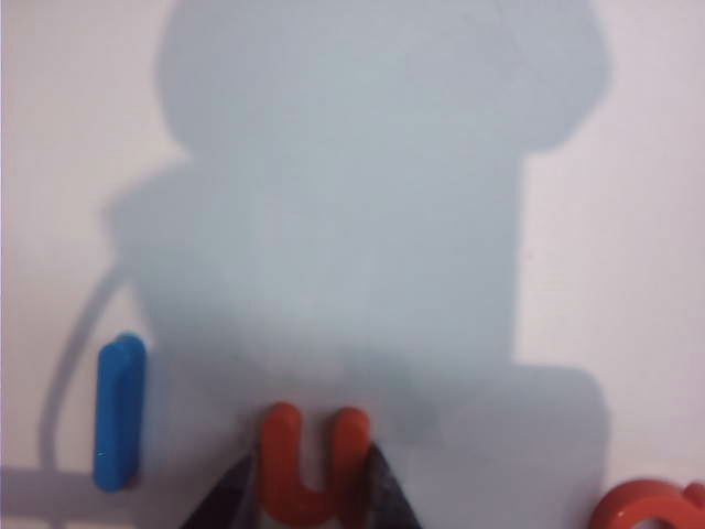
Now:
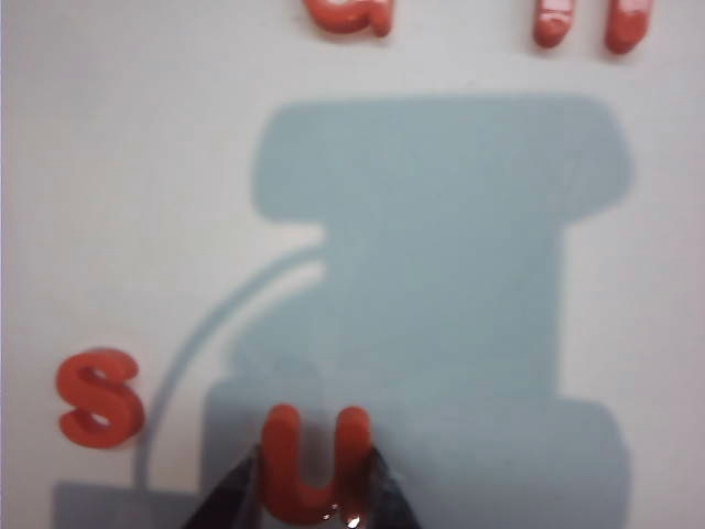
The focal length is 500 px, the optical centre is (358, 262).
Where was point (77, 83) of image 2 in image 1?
out of view
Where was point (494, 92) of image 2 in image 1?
out of view
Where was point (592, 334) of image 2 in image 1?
out of view
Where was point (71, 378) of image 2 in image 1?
out of view
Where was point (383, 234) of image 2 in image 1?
out of view
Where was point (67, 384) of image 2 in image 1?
out of view
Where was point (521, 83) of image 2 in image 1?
out of view
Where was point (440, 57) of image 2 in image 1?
out of view
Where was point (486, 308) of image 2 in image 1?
out of view
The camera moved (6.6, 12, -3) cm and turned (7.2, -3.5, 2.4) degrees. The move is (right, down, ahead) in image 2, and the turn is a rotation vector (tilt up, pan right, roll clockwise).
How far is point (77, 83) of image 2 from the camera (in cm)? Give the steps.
Same point in image 1: out of view, so can't triangulate
Depth by eye ≈ 12.3 cm
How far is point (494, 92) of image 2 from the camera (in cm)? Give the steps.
Same point in image 1: out of view, so can't triangulate
Depth by eye ≈ 10.8 cm
